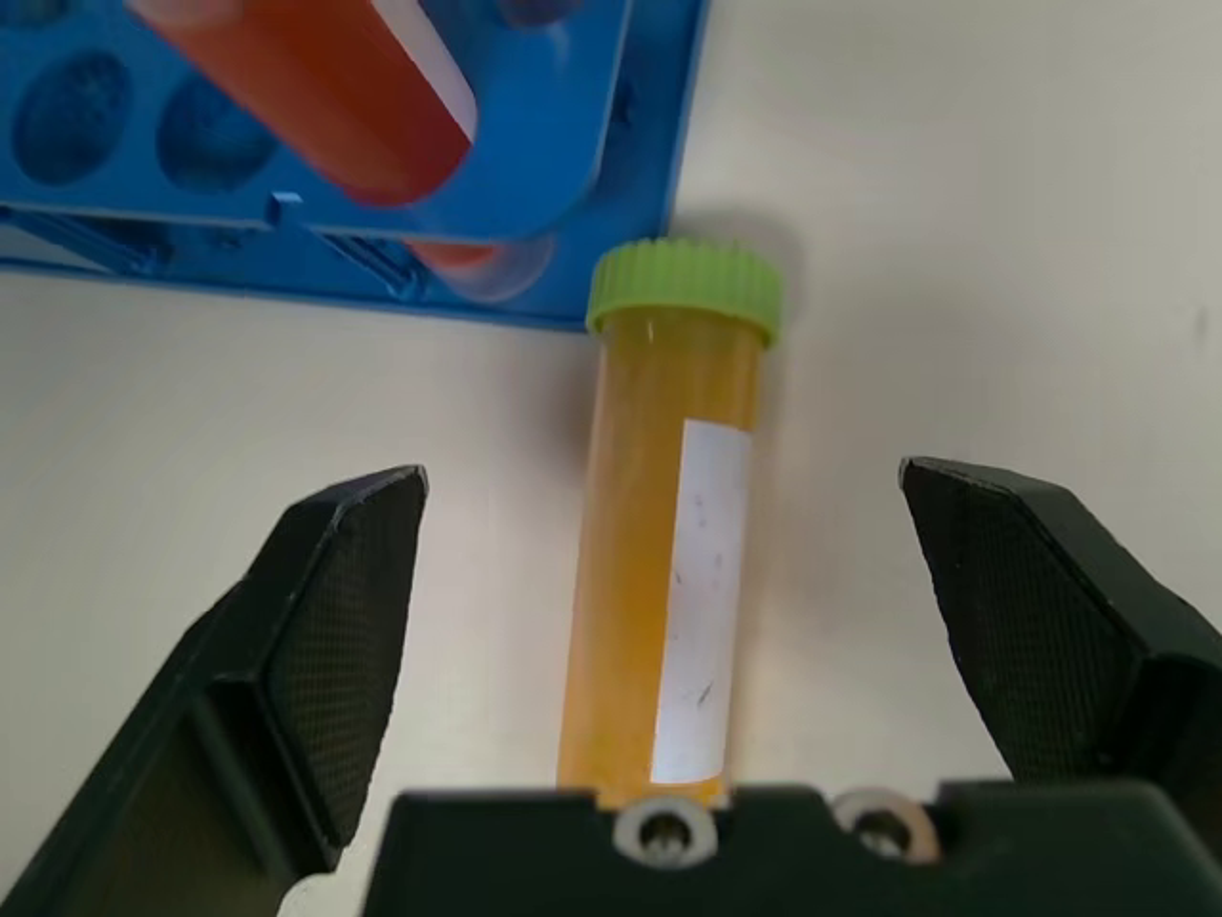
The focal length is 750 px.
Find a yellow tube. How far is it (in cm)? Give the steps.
Location: (646, 702)
Opposite edges: (585, 520), (743, 532)
Size in the image = √((743 − 585)² + (532 − 520)²) = 158 px
Physical size ≈ 2.8 cm
Depth = focal length × physical size / size in the image = 750 × 2.8 / 158 = 13.3 cm
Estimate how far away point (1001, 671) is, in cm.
8.1
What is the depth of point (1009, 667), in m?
0.08
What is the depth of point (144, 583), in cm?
18.0
